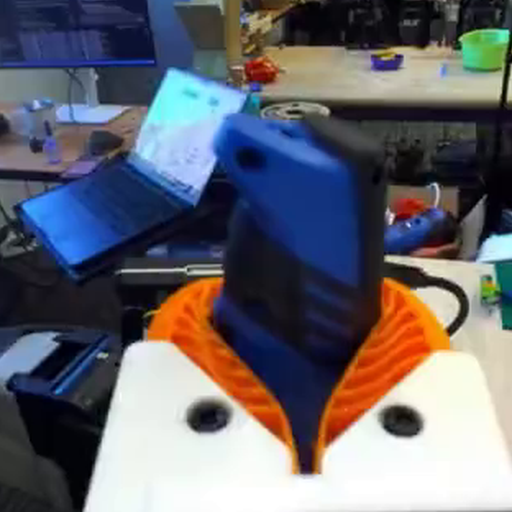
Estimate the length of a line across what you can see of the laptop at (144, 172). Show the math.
Actual span ≈ 43.5 cm
Opposite edges: (53, 255), (236, 90)
Apparent span = √((236 − 53)² + (255 − 90)²) = 246 px
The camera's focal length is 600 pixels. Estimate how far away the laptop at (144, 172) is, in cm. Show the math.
Distance = focal length × actual span ÷ apparent span = 600 × 43.5 ÷ 246 = 106.1 cm
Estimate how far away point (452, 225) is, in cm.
117.2
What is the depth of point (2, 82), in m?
2.825
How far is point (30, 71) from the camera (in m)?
2.996
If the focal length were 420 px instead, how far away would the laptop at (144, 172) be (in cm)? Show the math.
Distance = focal length × actual span ÷ apparent span = 420 × 43.5 ÷ 246 = 74.3 cm
